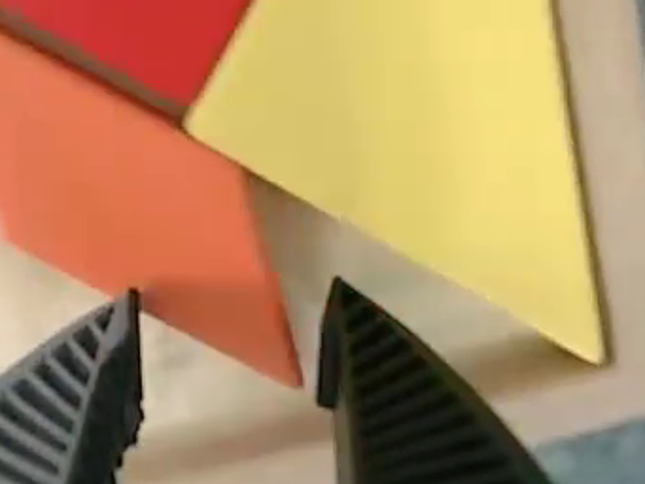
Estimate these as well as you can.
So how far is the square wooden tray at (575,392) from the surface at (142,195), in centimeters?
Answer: 7.0
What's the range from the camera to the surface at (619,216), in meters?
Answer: 0.125
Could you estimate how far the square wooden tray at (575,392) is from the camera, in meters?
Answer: 0.132
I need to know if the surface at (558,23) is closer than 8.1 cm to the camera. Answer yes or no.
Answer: No.
